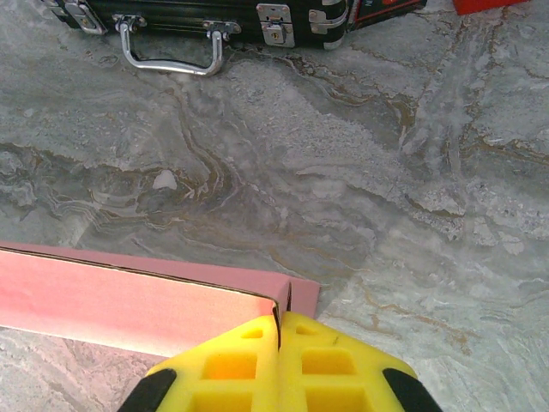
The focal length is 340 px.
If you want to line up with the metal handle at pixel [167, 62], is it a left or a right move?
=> Left.
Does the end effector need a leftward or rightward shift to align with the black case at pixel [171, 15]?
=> Left.
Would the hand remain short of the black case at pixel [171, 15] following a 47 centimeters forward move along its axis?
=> No.
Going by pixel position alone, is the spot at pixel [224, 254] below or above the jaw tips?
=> Above.
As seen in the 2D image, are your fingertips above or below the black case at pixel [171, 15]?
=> Below.
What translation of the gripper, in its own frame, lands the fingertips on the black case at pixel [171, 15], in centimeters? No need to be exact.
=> Left by 9 centimeters, up by 10 centimeters and forward by 27 centimeters.
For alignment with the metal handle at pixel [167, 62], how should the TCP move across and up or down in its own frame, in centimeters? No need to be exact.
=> Left by 10 centimeters and up by 6 centimeters.
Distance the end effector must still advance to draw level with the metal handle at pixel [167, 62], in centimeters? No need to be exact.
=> 27 centimeters.
